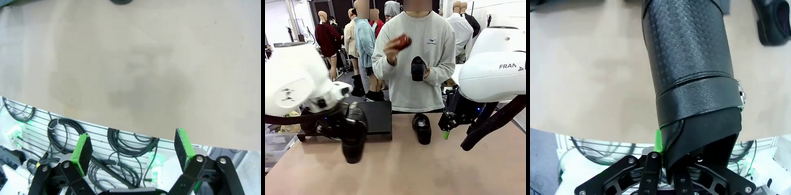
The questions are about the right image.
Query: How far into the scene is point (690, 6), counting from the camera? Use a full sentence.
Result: The distance from the camera to point (690, 6) is 3.6 in.
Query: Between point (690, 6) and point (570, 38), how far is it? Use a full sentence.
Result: Measured point to point, point (570, 38) and point (690, 6) are 11.7 in apart.
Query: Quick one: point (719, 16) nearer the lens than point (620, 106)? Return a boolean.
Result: True
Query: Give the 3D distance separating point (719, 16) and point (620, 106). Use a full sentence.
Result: From point (719, 16) to point (620, 106) it is 10.8 in.
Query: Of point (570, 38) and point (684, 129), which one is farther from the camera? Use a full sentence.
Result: Comparing how far point (684, 129) and point (570, 38) are from the camera, the farther is point (570, 38).
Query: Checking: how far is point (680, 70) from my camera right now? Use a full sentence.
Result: The photo places point (680, 70) at a depth of 3.5 in.
